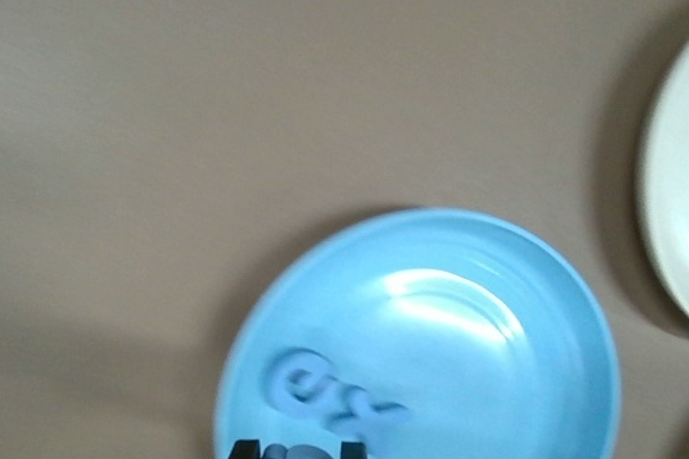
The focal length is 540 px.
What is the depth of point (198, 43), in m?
0.232
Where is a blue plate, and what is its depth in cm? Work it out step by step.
Pixel: (434, 336)
Endpoints: (217, 436), (615, 354)
Apparent size = √((615 − 217)² + (436 − 354)²) = 406 px
Actual size ≈ 19.5 cm
Distance from the camera = focal length × actual size / apparent size = 540 × 19.5 / 406 = 25.9 cm
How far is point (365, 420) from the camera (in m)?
0.262
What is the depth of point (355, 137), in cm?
25.1
